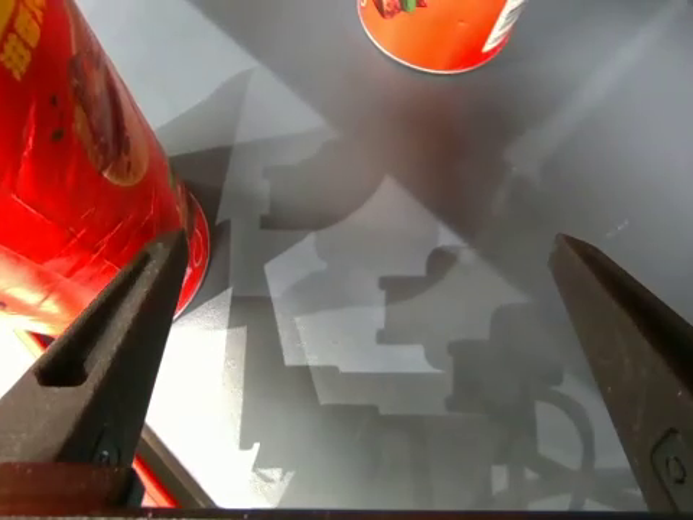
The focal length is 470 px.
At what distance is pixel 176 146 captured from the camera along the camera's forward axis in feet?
0.675

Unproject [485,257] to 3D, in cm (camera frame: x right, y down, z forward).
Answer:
(5.6, -0.1, 19.1)

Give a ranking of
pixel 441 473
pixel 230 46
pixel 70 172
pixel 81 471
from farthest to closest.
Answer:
pixel 230 46 > pixel 441 473 > pixel 70 172 > pixel 81 471

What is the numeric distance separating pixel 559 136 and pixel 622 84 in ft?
0.138

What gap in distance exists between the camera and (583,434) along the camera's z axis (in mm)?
174

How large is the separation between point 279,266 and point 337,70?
0.096 metres

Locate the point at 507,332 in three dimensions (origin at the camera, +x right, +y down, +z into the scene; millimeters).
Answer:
(62, 28, 184)

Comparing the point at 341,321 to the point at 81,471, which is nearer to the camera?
the point at 81,471

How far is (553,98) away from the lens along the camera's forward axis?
0.211 meters

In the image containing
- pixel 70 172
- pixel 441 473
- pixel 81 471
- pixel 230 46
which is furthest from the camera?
pixel 230 46

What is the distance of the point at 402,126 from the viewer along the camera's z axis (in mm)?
208

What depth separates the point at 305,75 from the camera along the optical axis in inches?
8.51

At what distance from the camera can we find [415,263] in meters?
0.190

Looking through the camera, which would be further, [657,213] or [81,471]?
[657,213]

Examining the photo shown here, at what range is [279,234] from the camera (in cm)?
19.3

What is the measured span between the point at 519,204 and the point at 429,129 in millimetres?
50

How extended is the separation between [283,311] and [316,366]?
0.081 ft

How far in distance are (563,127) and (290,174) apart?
12.1 cm

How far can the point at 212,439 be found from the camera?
16.9 cm

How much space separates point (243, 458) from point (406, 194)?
0.120m

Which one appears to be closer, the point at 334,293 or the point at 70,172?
the point at 70,172

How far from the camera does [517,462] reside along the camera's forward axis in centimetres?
17.1

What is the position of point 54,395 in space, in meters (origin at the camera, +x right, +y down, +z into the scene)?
(-0.045, 0.021, 0.072)
